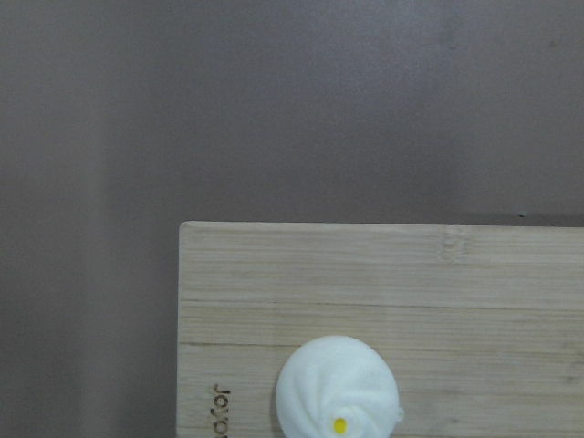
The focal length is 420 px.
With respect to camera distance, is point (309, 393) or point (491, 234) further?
point (491, 234)

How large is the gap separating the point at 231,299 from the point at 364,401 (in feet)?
0.273

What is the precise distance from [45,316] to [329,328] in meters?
0.163

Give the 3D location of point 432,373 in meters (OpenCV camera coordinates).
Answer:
(0.073, 0.082, 0.222)

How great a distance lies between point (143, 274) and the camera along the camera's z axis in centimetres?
24.0

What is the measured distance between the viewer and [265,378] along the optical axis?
22.4cm

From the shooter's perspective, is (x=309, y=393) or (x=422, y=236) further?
(x=422, y=236)

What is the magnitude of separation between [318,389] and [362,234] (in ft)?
0.262

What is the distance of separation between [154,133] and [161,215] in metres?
0.047

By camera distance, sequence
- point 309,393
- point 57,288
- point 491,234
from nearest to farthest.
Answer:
point 309,393 → point 491,234 → point 57,288

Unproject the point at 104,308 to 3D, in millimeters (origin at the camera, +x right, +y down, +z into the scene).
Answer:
(-108, 52, 241)

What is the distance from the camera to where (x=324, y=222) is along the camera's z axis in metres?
0.238

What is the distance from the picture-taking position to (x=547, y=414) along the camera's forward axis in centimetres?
22.0

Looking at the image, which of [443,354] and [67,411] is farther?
[67,411]

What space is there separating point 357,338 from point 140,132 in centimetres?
16.5

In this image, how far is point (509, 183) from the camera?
235 mm

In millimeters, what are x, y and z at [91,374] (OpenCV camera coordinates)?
(-116, 90, 243)

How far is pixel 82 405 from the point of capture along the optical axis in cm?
24.3

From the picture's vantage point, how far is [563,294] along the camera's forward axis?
219 mm

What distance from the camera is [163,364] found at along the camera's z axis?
24.1cm

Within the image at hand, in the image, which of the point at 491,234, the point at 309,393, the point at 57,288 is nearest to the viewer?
the point at 309,393

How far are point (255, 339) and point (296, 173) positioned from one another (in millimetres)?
93

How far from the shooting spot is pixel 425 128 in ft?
0.774
